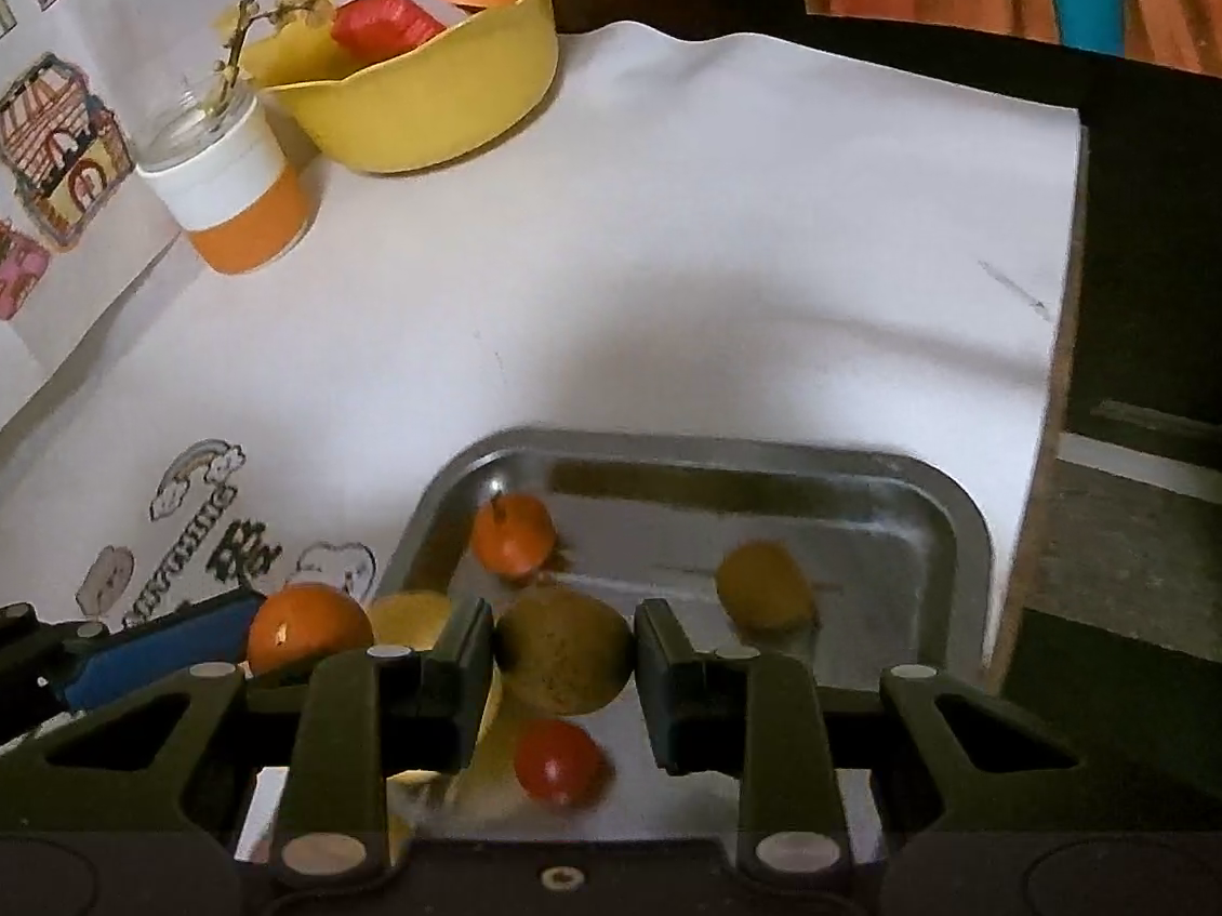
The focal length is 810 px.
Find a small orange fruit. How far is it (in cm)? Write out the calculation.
Position in the image: (514, 533)
Edges: (469, 538), (558, 538)
Span in the image = 558 - 469 = 89 px
Physical span: about 3.1 cm
Depth = focal length * physical span / span in the image = 810 * 3.1 / 89 = 28.2 cm
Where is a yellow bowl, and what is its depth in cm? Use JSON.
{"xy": [436, 98], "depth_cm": 41.8}
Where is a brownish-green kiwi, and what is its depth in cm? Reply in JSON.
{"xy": [562, 647], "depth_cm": 13.0}
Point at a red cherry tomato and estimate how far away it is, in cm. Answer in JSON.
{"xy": [557, 764], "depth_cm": 22.4}
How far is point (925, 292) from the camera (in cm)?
32.2
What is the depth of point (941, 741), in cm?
7.1
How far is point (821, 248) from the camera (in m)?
0.35
